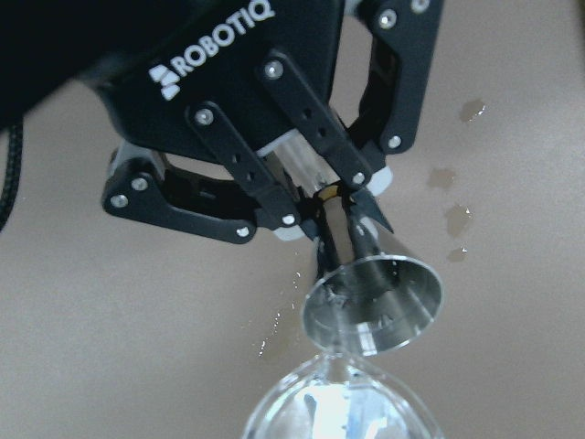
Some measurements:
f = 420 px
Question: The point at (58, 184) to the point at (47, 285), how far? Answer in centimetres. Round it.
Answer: About 9 cm apart.

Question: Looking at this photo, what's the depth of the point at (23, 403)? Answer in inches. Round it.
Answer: I'd say 16 in.

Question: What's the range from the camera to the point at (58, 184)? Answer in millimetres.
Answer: Around 342 mm.

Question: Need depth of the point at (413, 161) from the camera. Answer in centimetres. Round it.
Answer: Looks like 31 cm.

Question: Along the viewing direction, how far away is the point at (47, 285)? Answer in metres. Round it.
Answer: About 0.37 m from the camera.

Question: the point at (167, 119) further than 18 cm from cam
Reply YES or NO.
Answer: NO

